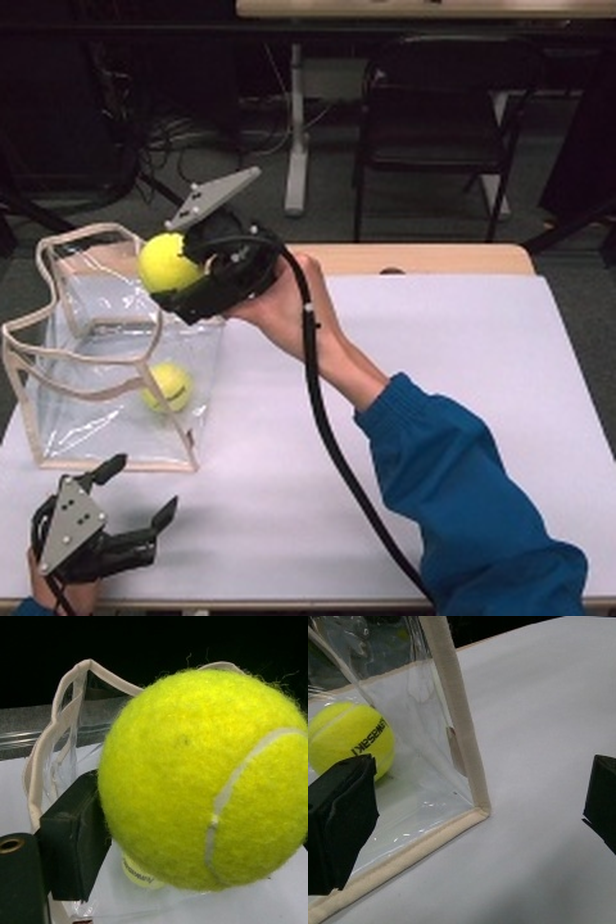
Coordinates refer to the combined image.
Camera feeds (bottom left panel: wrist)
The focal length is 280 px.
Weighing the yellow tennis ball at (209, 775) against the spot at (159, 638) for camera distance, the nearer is the yellow tennis ball at (209, 775).
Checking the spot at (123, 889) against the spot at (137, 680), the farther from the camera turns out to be the spot at (137, 680).
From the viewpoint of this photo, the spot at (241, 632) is 1.28 meters away.
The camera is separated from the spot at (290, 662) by 1.36 meters.
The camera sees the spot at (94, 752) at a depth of 0.43 meters.
